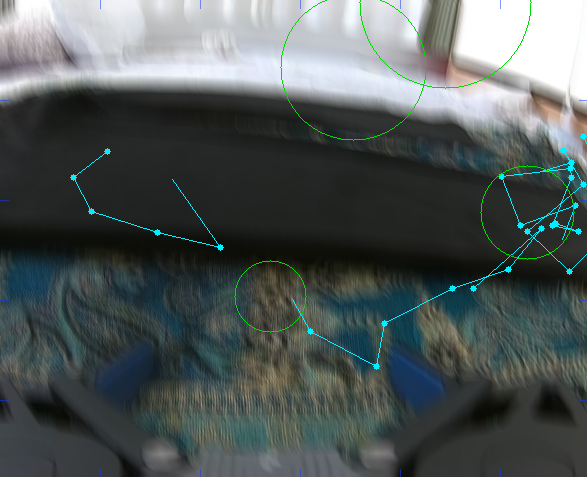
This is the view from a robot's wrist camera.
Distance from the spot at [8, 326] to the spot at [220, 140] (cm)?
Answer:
25.8 centimeters
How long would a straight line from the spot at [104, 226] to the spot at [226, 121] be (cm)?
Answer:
27.6 centimeters
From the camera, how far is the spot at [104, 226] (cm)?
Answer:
17.3 centimeters
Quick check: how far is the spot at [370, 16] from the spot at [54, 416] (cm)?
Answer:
189.5 centimeters
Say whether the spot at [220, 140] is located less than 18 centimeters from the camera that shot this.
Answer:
no
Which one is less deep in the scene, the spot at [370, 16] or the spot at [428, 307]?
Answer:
the spot at [428, 307]
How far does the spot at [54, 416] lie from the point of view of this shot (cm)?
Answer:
6.8 centimeters
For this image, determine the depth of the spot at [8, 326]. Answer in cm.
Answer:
12.1 centimeters
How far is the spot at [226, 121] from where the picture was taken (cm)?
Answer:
41.6 centimeters
